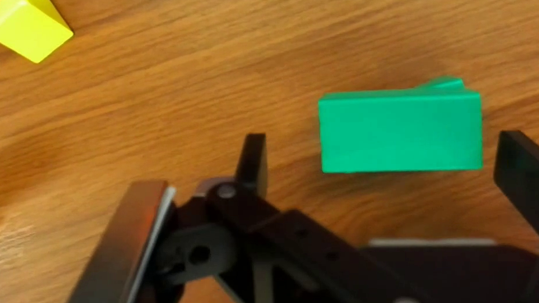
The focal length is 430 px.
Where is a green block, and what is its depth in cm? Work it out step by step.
Location: (408, 130)
Edge pixels: (320, 127), (481, 122)
Apparent size = sqrt((481 - 320)**2 + (127 - 122)**2) = 161 px
Physical size ~ 6.0 cm
Depth = focal length * physical size / apparent size = 430 * 6.0 / 161 = 16.0 cm
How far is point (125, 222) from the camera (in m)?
0.10
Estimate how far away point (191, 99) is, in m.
0.23
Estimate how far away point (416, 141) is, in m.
0.16
